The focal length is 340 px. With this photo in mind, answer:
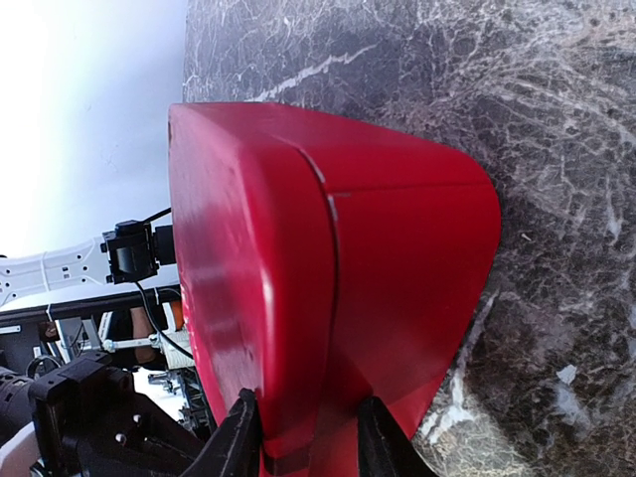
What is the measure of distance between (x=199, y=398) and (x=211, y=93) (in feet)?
11.820

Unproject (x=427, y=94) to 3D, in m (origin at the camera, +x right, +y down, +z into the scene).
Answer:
(0.038, -0.045, 0.096)

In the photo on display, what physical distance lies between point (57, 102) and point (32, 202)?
0.210 meters

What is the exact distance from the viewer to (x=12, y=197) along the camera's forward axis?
1.675 ft

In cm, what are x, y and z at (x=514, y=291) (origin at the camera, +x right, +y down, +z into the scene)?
(5.5, 1.4, 8.0)

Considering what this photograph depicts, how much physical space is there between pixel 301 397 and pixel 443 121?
0.278 feet

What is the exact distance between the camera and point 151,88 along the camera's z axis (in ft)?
1.799

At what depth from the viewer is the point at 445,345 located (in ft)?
0.296

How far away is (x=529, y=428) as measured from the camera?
0.243ft

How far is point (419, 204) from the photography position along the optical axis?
6.2cm

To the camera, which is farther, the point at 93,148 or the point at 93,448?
the point at 93,148

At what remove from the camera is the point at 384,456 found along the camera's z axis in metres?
0.063

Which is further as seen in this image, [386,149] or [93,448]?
[93,448]

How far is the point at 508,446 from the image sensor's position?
0.263 feet

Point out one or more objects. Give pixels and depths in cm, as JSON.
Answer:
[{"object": "red box", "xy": [328, 248], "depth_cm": 5.2}]

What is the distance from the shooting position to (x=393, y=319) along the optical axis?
2.62 inches

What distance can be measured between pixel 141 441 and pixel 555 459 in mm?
183

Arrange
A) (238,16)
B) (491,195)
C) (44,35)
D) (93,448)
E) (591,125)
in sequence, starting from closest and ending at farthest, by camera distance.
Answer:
(591,125) < (491,195) < (93,448) < (238,16) < (44,35)
